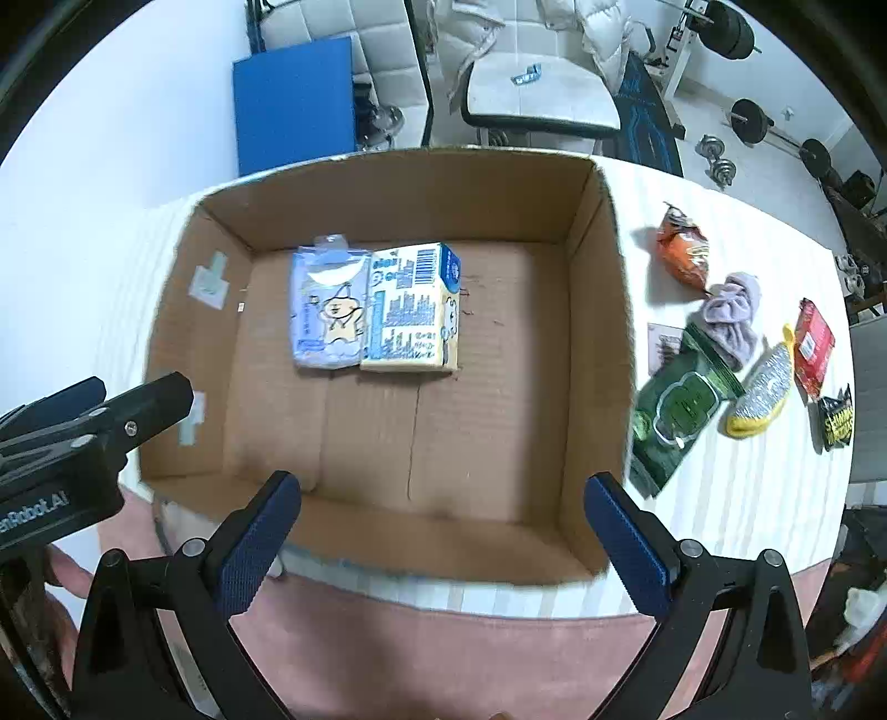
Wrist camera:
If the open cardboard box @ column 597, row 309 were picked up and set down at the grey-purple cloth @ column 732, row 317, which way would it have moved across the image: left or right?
right
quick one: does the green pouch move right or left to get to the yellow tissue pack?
left
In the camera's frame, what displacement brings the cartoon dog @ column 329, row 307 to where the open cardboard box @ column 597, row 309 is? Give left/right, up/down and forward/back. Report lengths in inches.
7.8 to the right; 0.6 down; 2.6 back
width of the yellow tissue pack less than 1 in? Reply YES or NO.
NO.
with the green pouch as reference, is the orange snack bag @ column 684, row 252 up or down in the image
up
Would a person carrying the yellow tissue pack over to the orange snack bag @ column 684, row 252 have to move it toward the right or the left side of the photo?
right
